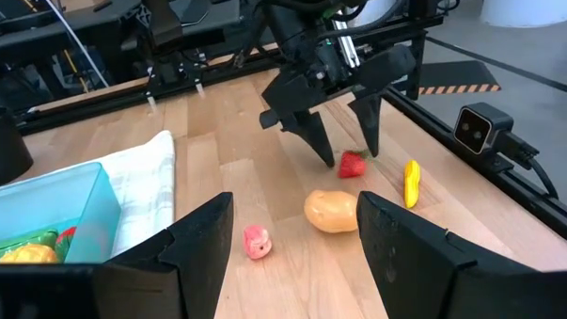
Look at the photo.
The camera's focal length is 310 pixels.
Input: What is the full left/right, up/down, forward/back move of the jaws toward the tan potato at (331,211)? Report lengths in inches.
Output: right by 1.9, down by 3.6, forward by 6.1
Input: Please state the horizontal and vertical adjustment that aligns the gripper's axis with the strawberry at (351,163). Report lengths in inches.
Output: right by 3.3, down by 2.9
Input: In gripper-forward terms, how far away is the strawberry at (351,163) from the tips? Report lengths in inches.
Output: 9.2
